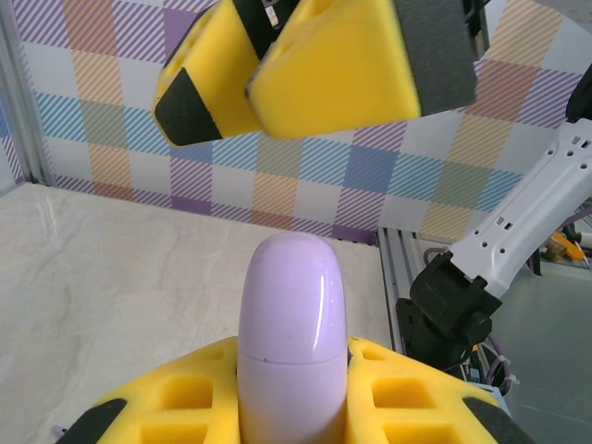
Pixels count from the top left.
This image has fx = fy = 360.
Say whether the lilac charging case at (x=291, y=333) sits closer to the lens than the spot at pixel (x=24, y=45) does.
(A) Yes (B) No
A
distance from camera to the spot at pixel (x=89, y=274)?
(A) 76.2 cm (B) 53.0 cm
B
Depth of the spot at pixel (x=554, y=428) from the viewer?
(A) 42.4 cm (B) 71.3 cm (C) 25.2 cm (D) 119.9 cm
A
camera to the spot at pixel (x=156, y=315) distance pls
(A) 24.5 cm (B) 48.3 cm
B
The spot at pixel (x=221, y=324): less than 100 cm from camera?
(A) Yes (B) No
A
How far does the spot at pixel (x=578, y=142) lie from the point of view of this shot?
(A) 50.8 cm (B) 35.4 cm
B
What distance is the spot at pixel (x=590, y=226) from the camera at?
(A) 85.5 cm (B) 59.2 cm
A
